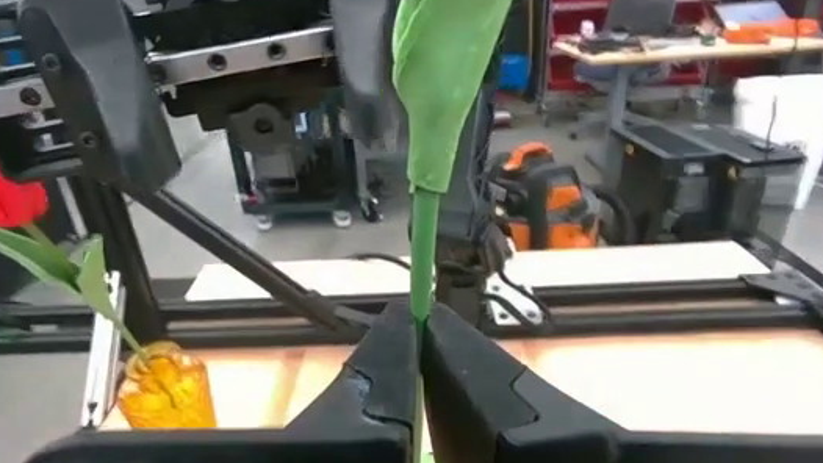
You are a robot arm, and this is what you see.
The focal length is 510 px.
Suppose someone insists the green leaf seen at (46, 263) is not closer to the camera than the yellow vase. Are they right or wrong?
wrong
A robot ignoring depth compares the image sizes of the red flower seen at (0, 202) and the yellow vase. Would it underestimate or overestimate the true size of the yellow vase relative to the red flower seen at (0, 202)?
underestimate
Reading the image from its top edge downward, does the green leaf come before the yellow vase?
yes
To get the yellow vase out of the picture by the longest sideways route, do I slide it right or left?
right
